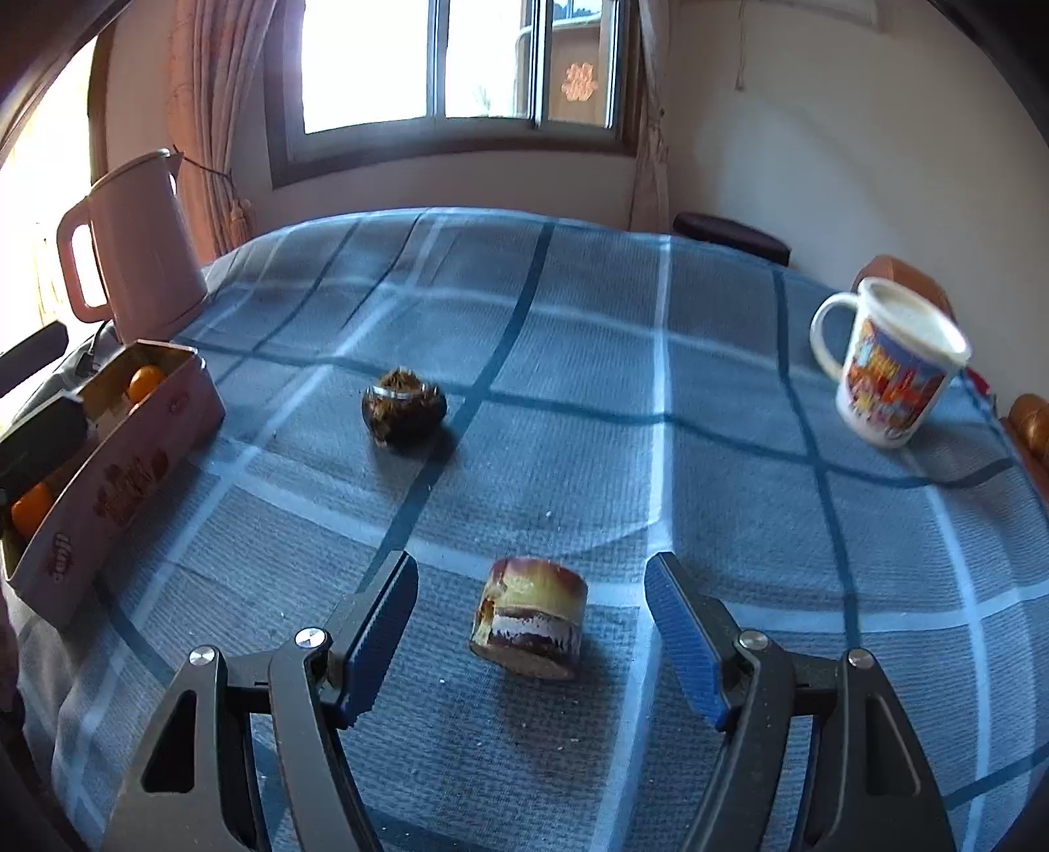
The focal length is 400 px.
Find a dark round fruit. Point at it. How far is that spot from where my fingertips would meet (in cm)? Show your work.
Where the fingertips would meet: at (532, 562), depth ≈ 12.9 cm
Dark round fruit: at (404, 410), depth ≈ 18.2 cm
Ahead = object depth - fingertip depth = 18.2 - 12.9 = 5.3 cm
Right of the fingertips ≈ -6.0 cm
Down from the fingertips ≈ -5.6 cm
Distance = √(ahead² + right² + down²) = √(5.3² + (-6.0)² + (-5.6)²) = 9.8 cm
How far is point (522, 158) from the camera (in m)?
1.322
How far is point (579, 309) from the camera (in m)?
0.289
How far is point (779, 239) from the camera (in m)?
1.559
